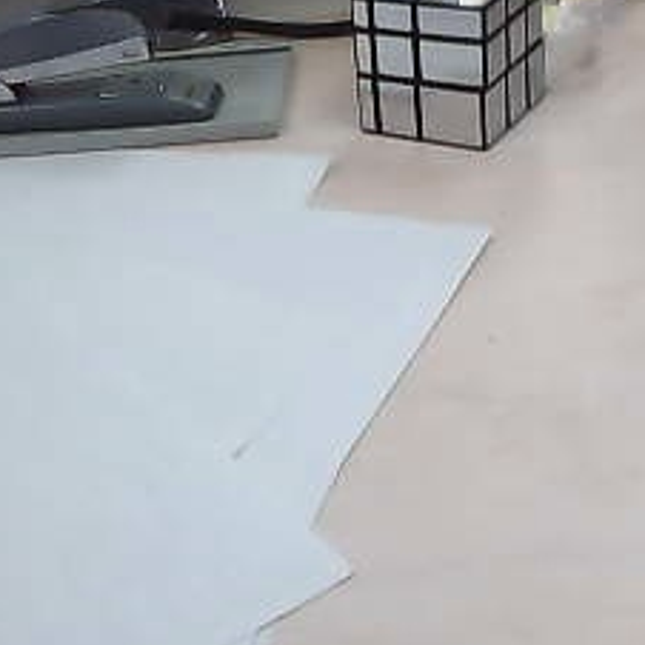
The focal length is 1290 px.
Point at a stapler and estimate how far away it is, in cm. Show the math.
Pixel: (95, 61)
Edges: (55, 3), (63, 128)
Apparent size = √((63 - 55)² + (128 - 3)²) = 125 px
Real size ≈ 5.1 cm
Distance from the camera = focal length · real size / apparent size = 1290 · 5.1 / 125 = 52.6 cm
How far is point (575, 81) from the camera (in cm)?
55.5
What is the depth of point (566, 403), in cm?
36.5
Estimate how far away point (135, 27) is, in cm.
53.1
